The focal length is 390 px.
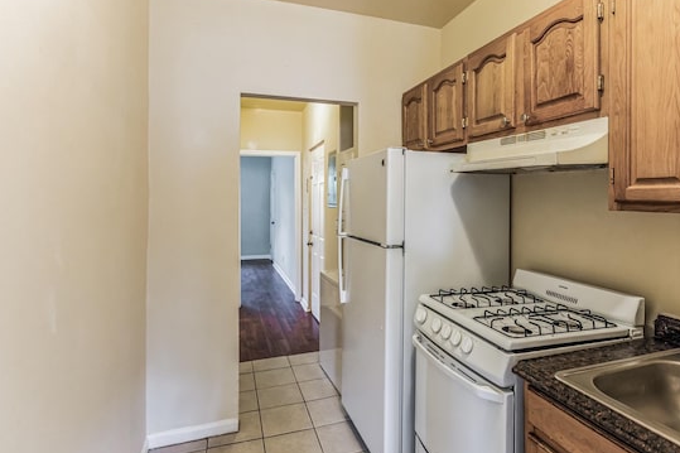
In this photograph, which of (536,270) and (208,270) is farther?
(208,270)

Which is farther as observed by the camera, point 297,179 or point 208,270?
point 297,179

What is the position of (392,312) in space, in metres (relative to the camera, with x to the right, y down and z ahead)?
(0.26, 0.42, 1.92)

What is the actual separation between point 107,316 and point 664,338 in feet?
6.87

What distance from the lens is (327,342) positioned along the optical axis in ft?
10.6

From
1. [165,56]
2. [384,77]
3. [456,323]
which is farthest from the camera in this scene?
[384,77]

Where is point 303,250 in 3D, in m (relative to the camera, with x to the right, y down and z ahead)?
(-0.49, 0.33, 5.40)

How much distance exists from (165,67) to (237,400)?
207cm

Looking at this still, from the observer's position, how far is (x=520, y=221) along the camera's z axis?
6.99ft

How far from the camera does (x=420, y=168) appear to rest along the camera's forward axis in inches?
76.9

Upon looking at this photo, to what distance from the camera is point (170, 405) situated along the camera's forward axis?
2.41 m

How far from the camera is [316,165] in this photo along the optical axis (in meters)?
4.83

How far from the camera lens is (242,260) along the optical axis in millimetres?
9491

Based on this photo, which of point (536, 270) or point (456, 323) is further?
point (536, 270)

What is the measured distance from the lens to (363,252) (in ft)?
7.24

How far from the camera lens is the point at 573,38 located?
1.39 m

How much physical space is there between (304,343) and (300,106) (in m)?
3.04

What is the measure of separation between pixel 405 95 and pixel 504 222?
47.1 inches

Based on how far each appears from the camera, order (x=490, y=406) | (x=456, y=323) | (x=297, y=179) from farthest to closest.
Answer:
(x=297, y=179), (x=456, y=323), (x=490, y=406)

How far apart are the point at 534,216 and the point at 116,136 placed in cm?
202

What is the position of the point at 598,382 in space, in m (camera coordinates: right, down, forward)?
(0.78, 0.47, 1.14)

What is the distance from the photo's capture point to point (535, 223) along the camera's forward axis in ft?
6.65

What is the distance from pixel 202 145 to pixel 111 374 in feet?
4.42
